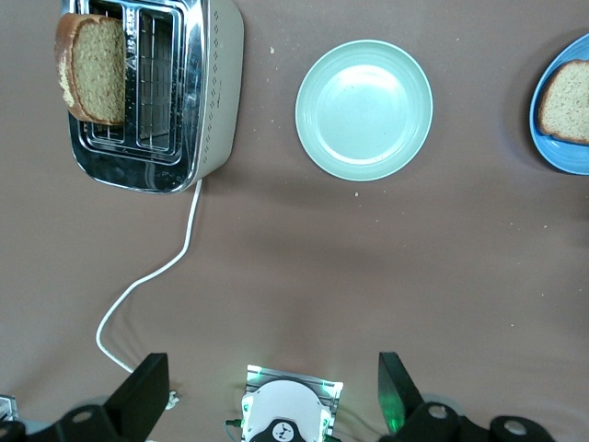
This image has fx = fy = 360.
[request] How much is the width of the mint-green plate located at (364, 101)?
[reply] I'd put it at 0.198 metres.
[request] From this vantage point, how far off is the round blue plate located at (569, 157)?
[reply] Estimated at 0.530 metres.
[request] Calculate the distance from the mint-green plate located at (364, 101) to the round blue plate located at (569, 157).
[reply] I get 0.318 metres.
